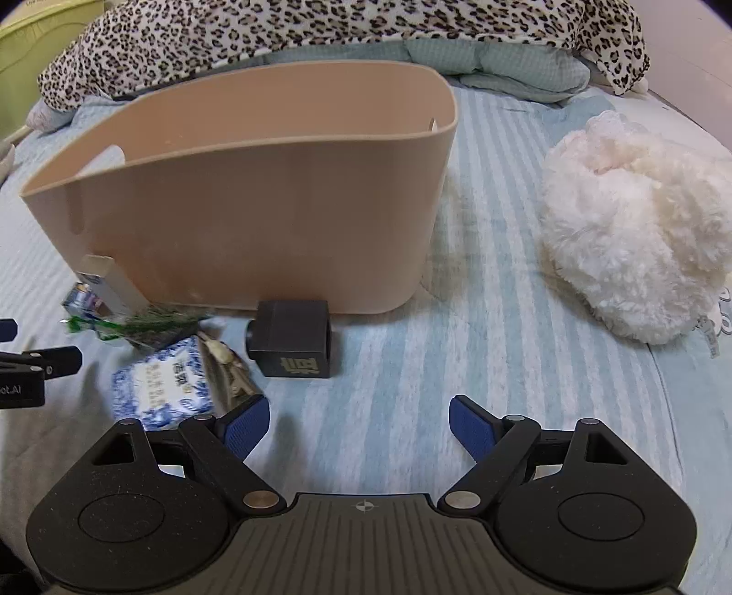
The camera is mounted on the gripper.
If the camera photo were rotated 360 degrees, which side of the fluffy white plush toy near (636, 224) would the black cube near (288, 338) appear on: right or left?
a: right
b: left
b
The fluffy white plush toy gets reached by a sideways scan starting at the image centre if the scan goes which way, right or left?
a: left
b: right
b
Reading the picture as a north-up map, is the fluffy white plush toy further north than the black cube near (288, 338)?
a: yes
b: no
a
